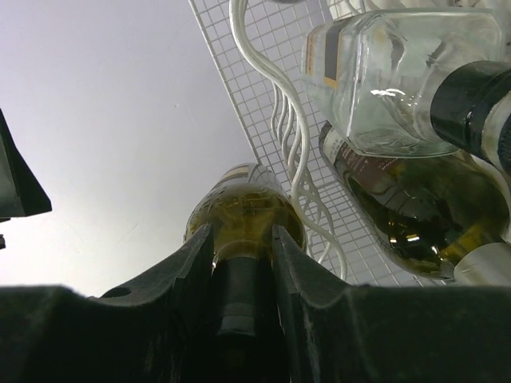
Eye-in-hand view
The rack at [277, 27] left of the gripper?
no

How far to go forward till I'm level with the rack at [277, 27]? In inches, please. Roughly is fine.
about 16 inches

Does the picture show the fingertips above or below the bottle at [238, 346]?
above

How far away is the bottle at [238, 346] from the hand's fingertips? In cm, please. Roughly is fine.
about 7 centimetres

